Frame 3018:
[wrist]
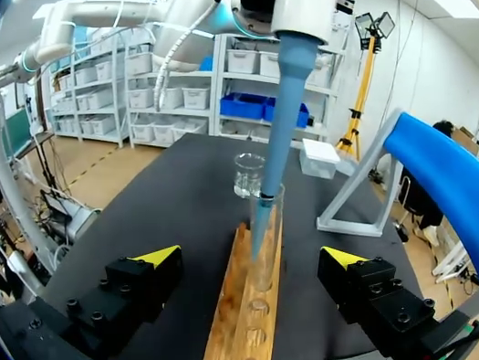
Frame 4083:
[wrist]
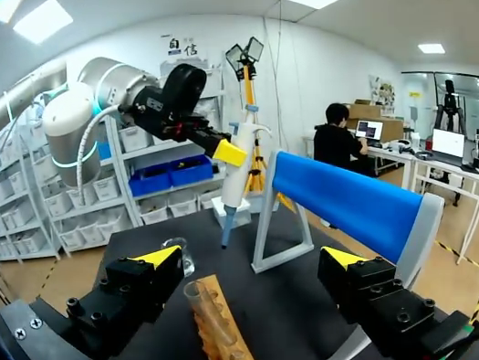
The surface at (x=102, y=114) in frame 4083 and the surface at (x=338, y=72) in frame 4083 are 3611 mm apart.
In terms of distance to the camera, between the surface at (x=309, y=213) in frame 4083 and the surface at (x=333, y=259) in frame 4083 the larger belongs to the surface at (x=309, y=213) in frame 4083.
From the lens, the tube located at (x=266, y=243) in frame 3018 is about 130 mm away.
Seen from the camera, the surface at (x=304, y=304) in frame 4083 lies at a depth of 300 mm.
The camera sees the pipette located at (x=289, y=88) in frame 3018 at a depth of 71 mm.
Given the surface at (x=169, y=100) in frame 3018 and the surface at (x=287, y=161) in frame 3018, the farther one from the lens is the surface at (x=169, y=100) in frame 3018.
